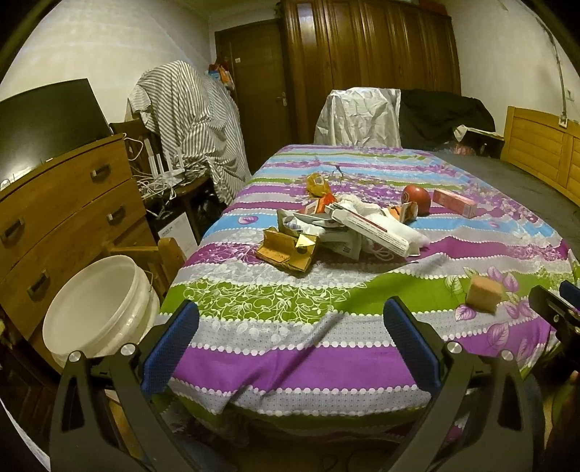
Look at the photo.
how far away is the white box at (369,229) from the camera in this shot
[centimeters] 28.1 cm
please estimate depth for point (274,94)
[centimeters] 229.3 cm
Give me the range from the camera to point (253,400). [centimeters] 16.8 cm
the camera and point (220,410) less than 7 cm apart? no
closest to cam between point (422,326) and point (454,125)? point (422,326)
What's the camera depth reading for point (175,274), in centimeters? 38.1 cm
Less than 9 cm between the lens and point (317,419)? no
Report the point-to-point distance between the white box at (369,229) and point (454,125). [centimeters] 183.8 cm
